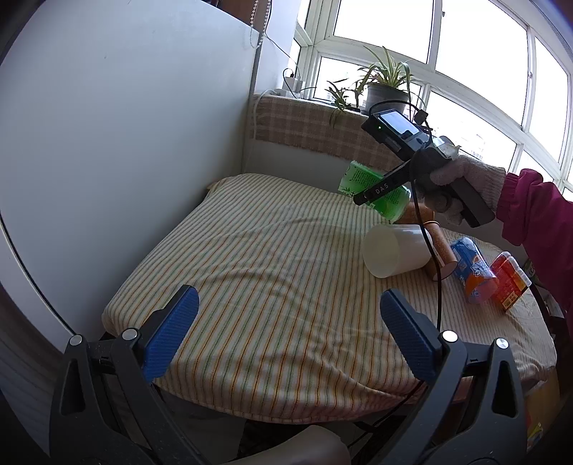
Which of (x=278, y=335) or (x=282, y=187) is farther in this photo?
(x=282, y=187)

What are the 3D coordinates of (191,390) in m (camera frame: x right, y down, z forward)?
(-0.088, 0.150, 0.145)

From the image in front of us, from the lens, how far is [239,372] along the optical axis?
0.518 ft

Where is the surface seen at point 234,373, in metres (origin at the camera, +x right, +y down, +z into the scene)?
(-0.046, 0.127, 0.156)

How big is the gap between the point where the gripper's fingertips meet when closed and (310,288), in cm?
13.5

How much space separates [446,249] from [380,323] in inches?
6.76

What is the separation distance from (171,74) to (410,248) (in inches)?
17.11

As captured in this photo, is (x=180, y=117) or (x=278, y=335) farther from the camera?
(x=180, y=117)

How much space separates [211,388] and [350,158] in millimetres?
575

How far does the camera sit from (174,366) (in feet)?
0.482

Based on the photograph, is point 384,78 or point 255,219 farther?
point 384,78

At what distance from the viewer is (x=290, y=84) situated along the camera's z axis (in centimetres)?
65.2

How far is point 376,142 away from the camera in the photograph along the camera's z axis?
51.7 centimetres

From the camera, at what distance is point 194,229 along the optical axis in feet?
1.024

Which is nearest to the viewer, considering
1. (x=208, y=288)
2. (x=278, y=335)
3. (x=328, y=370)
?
(x=328, y=370)

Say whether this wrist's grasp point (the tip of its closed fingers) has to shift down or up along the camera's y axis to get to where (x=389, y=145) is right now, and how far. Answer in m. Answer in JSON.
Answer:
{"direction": "up", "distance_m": 0.131}

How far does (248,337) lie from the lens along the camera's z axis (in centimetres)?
18.9

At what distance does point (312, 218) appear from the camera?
38.7 cm

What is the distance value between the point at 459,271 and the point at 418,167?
229 mm

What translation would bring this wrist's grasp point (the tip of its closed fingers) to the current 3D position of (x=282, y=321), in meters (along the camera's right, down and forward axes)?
(-0.005, 0.063, 0.080)

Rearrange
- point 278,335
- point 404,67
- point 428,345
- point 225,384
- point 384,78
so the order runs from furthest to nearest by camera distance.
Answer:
1. point 384,78
2. point 404,67
3. point 278,335
4. point 225,384
5. point 428,345

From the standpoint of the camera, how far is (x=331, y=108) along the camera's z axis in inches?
19.90

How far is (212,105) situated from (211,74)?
0.072m

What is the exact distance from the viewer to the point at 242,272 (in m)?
0.254

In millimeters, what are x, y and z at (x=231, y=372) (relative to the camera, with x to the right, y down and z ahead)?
(-49, 127, 157)

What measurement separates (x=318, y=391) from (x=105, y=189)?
33.2 centimetres

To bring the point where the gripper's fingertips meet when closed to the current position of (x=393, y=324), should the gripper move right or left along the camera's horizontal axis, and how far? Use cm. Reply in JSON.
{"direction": "right", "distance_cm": 4.9}
